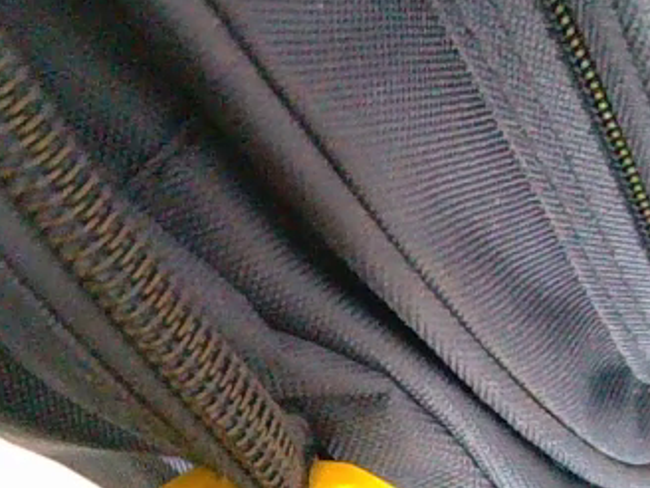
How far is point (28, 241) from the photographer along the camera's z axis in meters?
0.069

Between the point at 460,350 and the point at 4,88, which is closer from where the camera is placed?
the point at 4,88

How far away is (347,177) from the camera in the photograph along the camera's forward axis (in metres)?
0.089

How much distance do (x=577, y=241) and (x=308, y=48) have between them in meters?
0.046

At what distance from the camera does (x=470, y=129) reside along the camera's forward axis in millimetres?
93

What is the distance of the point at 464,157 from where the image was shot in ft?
0.309

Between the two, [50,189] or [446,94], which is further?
[446,94]

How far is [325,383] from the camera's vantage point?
95mm

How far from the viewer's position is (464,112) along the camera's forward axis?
3.60 inches

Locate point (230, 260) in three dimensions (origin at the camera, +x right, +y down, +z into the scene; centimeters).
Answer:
(-1.1, 0.2, 9.0)

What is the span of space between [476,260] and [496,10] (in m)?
0.031

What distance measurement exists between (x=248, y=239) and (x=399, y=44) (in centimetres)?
2.8

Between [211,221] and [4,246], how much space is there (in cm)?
2.6

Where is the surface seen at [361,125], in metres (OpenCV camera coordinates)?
(0.004, -0.013, 0.087)

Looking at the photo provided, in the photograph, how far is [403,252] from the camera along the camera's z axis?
0.309 ft

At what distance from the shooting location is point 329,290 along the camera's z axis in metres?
0.095

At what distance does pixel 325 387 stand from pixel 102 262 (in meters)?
0.035

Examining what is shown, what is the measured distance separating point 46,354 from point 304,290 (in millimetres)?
31

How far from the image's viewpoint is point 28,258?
7.0 cm

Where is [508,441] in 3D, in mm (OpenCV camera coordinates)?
(26, 28, 112)
